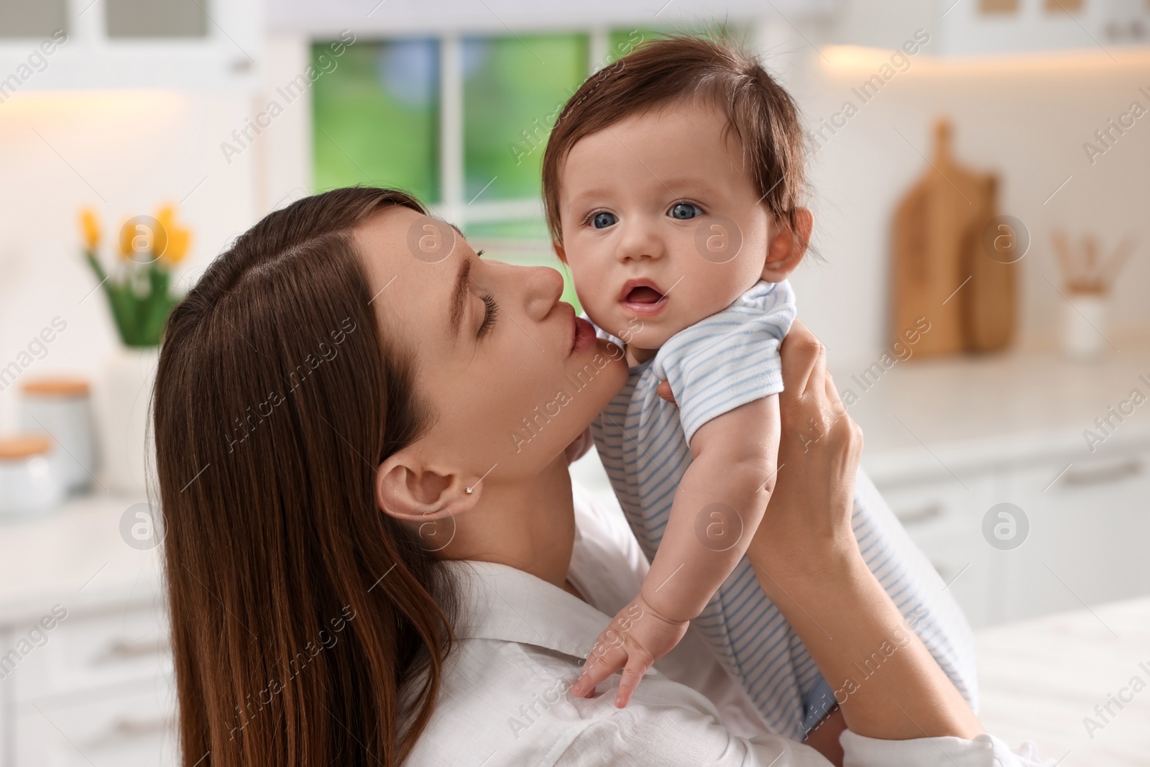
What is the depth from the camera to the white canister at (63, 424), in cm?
207.4
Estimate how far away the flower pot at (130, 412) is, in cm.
205.1
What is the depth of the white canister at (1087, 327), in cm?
313.5
